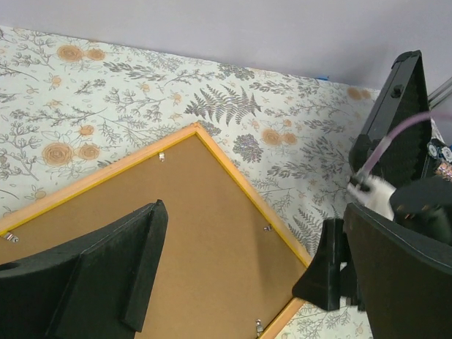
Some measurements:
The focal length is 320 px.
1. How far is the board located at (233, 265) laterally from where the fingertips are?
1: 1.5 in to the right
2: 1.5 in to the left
2
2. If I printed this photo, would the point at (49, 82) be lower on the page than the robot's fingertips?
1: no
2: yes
1
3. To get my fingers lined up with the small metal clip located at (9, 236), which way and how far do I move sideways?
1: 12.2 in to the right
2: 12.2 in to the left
2
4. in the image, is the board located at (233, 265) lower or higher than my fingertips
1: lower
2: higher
1
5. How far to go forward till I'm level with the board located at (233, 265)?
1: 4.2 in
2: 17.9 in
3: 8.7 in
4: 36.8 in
1
